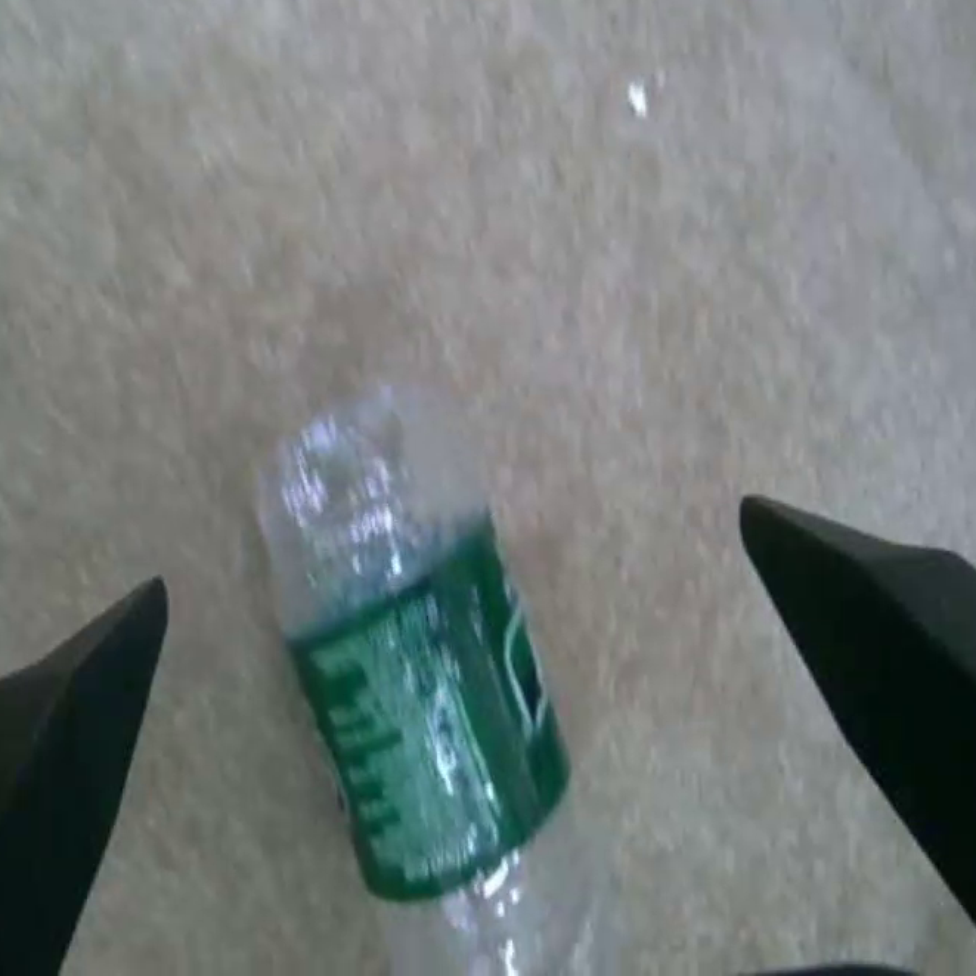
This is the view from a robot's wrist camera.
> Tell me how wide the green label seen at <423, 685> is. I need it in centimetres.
Roughly 4.9 cm.
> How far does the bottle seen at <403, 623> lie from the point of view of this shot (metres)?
Roughly 0.148 m from the viewpoint.
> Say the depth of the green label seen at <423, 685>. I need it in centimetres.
Maybe 14.7 cm.
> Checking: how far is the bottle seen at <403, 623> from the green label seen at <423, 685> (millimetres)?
Straight line: 10 mm.
